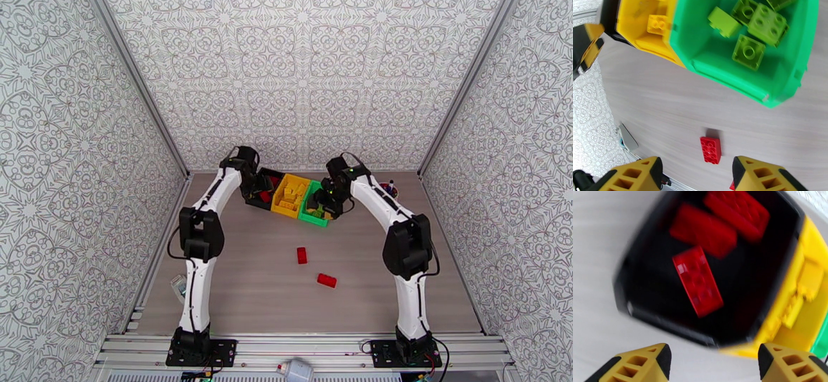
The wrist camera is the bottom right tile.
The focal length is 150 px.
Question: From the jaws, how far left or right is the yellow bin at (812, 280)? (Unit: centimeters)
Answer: 13.8 centimeters right

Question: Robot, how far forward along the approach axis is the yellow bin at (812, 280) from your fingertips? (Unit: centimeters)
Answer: 8.8 centimeters

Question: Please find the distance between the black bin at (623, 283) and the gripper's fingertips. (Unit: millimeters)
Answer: 75 millimeters

